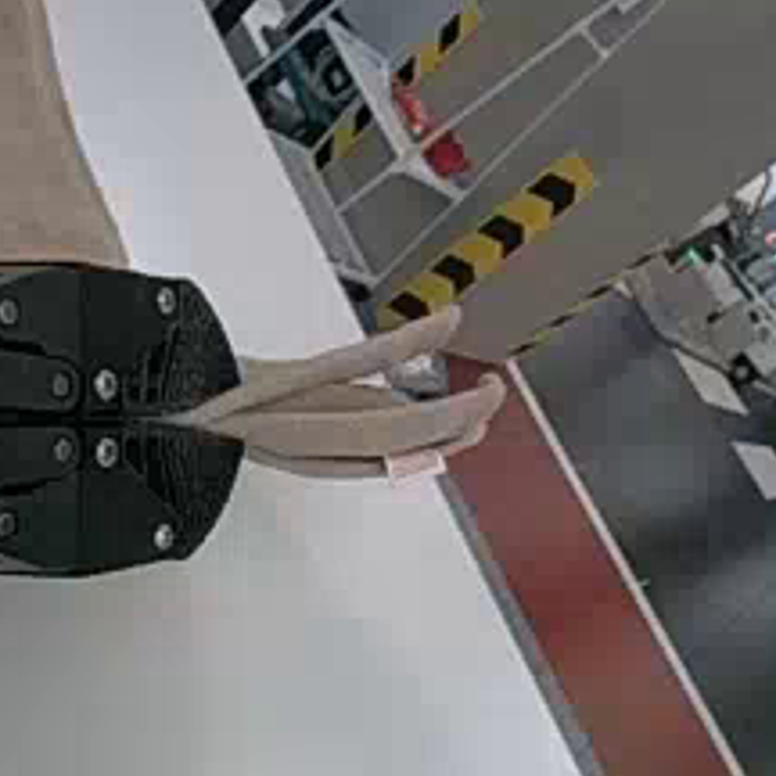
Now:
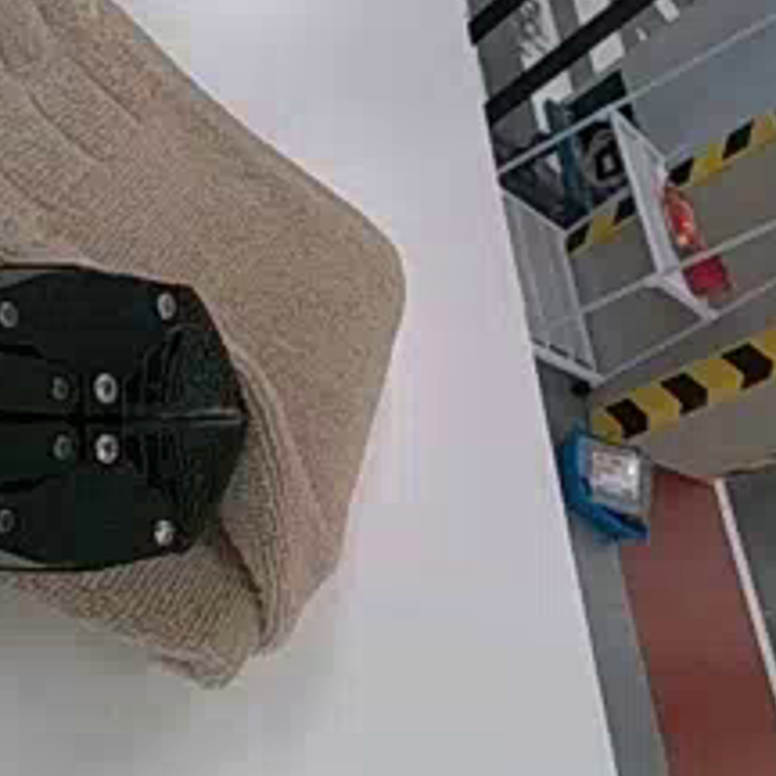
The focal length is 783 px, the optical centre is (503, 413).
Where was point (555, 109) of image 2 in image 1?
[273, 34]
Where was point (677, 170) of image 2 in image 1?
[401, 70]
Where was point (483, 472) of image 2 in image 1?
[213, 145]
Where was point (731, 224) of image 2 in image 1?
[460, 111]
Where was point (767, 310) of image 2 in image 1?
[506, 180]
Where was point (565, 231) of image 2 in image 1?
[312, 150]
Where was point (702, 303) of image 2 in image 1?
[449, 184]
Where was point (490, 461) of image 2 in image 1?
[218, 141]
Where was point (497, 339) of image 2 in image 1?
[208, 71]
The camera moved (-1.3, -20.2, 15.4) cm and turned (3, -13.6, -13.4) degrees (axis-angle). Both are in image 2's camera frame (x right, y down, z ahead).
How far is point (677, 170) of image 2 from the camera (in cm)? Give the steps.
In image 1: (401, 70)
Lens distortion: small
Corrected for the turn = (401, 70) rotated by (-3, 13.6, 13.4) degrees = (663, 122)
Disparity in y = 122 - 170 = -48 px
Pixels from centre = 122 - 413 = -291 px
Depth = (focal length · move down - pixels from centre · move ahead) / disparity = (783 · (-20.2) - (-291) · 15.4) / (-48) = (-15816.6 - (-4481.4)) / (-48) = -11335.2 / (-48) = 236.2 cm
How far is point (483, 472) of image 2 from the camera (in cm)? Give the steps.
In image 1: (213, 145)
Lens distortion: small
Corrected for the turn = (213, 145) rotated by (-3, 13.6, 13.4) degrees = (472, 166)
Disparity in y = 166 - 472 = -306 px
Pixels from centre = 166 - 413 = -247 px
Depth = (focal length · move down - pixels from centre · move ahead) / disparity = (783 · (-20.2) - (-247) · 15.4) / (-306) = (-15816.6 - (-3803.8)) / (-306) = -12012.8 / (-306) = 39.3 cm
